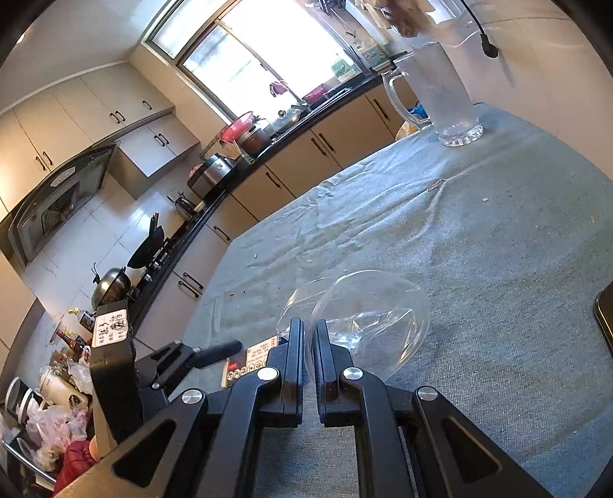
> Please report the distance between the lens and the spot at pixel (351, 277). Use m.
Estimated at 0.161 meters.
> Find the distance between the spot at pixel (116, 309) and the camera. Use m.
I'd estimate 0.129 meters.
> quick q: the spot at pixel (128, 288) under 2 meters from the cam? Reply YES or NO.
YES
